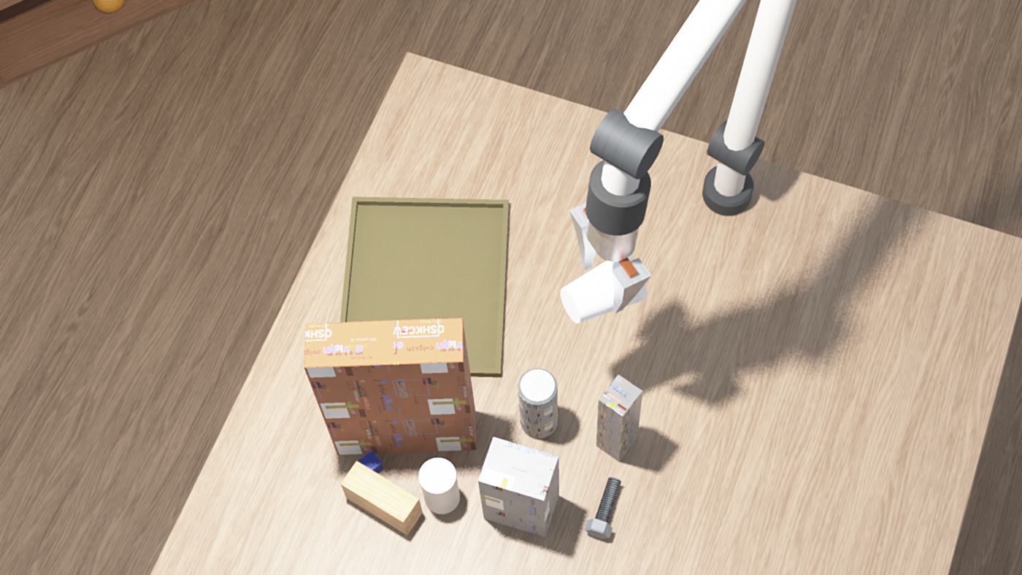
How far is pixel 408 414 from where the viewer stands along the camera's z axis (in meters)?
2.048

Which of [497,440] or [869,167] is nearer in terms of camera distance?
[497,440]

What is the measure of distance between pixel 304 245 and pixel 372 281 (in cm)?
90.8

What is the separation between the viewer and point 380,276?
7.538ft

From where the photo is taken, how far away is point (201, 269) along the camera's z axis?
3.156m

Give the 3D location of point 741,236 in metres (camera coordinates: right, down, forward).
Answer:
(0.343, -0.076, 2.311)

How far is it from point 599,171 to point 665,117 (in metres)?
0.112

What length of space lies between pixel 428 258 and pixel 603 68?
1162mm

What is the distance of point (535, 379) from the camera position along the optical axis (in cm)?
207.5

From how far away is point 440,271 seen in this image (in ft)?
7.540

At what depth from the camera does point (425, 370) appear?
191.7 centimetres

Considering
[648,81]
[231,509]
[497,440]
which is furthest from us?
[231,509]

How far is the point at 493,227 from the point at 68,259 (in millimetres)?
1221

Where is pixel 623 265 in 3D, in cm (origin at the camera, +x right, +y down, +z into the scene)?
(13.6, -2.6, 188.3)

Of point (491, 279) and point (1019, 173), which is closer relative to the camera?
point (491, 279)

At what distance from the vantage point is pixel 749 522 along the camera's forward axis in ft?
6.946

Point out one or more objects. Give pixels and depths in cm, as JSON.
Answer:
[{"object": "box", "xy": [519, 487], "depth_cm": 198.4}, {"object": "cylinder", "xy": [439, 485], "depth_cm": 206.1}]

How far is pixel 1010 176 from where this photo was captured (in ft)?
10.475
